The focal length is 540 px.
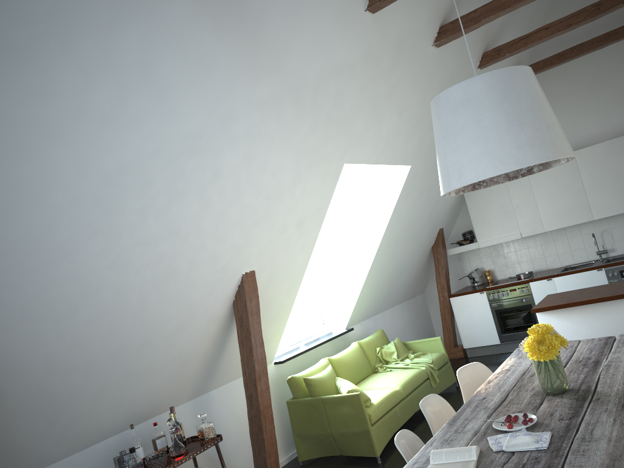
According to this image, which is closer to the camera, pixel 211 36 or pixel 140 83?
pixel 140 83

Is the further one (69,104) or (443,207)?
(443,207)

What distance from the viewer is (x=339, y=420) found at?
4862 mm

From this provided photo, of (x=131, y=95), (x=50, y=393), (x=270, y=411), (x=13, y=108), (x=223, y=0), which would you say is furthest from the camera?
(x=270, y=411)

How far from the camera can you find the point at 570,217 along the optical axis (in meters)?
6.94

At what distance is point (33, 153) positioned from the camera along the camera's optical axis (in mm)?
2488

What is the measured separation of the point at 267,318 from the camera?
4.96 m

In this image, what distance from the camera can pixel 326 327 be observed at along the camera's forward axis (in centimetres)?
666

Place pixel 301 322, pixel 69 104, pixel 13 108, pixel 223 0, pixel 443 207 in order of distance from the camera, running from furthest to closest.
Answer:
pixel 301 322 > pixel 443 207 > pixel 223 0 > pixel 69 104 > pixel 13 108

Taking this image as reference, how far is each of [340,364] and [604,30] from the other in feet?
17.8

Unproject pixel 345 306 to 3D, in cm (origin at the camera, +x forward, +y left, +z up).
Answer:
(661, -41, -89)

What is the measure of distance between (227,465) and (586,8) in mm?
5609

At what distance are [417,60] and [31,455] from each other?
434 cm

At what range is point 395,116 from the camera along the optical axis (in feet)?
16.8

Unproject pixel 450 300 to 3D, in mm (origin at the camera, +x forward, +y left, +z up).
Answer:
(7847, -2004, -960)

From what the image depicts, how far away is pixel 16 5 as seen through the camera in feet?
7.07

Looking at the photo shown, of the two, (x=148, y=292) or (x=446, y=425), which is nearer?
(x=446, y=425)

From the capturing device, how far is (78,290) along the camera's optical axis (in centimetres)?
307

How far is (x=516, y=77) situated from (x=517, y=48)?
369cm

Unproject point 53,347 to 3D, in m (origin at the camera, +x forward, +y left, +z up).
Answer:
(3.11, 1.49, -0.65)

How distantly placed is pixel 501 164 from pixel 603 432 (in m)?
1.24

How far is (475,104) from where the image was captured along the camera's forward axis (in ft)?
8.69

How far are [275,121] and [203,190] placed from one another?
72 centimetres
